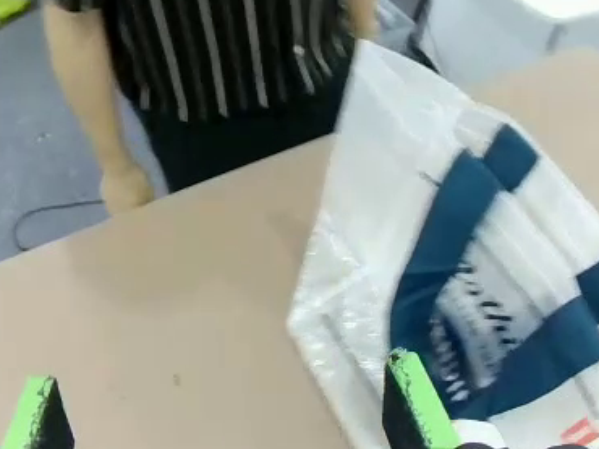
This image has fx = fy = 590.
(1) For the log: distance between point 582,109 and point 136,85?
A) 1337mm
B) 617mm
C) 2895mm
D) 6272mm
Solution: B
(2) For the log: distance between point 250,404 and point 403,378?
A) 399mm
B) 832mm
Solution: A
(3) For the log: distance between point 543,5 and point 185,295?
A) 1129mm
B) 785mm
Solution: B
(4) Is the camera closer to point 185,295 than to point 136,85?
A) Yes
B) No
Solution: A
(5) Range to point 582,109?
A) 1273mm
B) 778mm
Solution: B
(6) Does point 543,5 or point 250,404 sit farther from the camera?
A) point 543,5
B) point 250,404
Solution: A
